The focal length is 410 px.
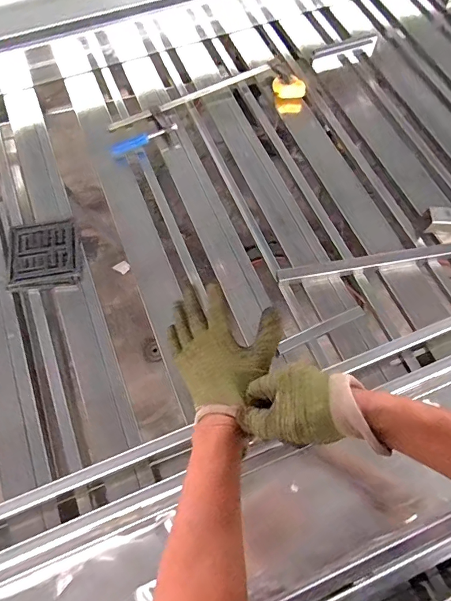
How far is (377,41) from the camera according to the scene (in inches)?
46.66

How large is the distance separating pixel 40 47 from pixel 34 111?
0.238 meters

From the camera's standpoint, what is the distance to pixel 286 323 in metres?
0.829

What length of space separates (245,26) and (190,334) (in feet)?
3.543

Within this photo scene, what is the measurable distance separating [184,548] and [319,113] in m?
1.030

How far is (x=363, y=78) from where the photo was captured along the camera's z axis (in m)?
1.137

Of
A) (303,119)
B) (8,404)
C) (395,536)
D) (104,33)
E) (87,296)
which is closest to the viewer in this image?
(395,536)

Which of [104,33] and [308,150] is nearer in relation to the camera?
[308,150]

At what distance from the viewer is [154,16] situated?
123.9 centimetres

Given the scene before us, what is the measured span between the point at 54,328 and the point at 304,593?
0.633 m

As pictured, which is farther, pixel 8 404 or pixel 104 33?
pixel 104 33

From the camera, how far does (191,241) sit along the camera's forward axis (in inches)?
35.84

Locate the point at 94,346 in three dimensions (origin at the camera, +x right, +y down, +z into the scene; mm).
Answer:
(-254, 90, 802)

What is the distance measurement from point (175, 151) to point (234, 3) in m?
0.633

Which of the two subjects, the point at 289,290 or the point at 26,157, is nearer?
the point at 289,290

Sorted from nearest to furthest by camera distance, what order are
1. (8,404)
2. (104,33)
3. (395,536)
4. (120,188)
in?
(395,536)
(8,404)
(120,188)
(104,33)

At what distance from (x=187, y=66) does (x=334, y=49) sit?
0.423 metres

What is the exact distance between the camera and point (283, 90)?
1.077 metres

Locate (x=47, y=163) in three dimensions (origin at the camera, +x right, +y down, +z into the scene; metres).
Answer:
(-0.444, -0.342, 1.028)

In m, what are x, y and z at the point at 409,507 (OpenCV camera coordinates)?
(0.287, 0.323, 0.641)

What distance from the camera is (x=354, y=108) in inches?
42.75

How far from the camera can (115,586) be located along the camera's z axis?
574mm

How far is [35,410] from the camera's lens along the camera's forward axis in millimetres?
784
